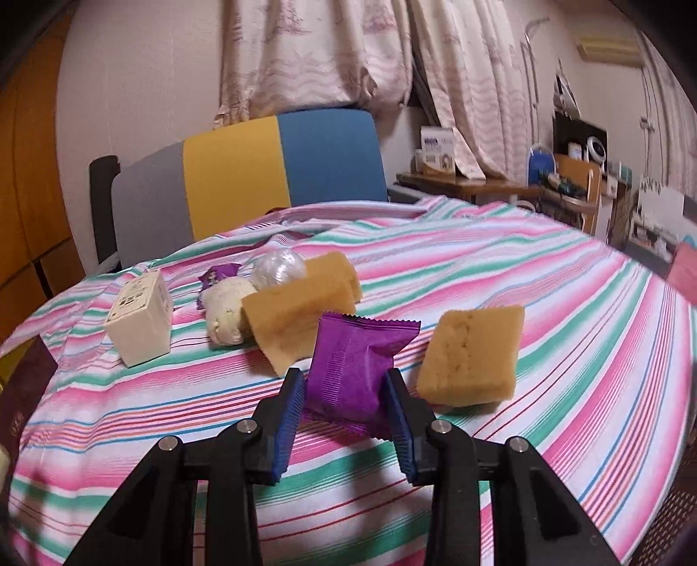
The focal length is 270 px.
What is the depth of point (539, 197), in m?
1.055
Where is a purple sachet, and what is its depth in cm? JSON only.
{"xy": [354, 348], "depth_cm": 12.3}
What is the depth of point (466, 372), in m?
0.133
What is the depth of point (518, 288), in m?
0.250
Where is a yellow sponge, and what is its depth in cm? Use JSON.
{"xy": [470, 358], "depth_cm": 13.9}
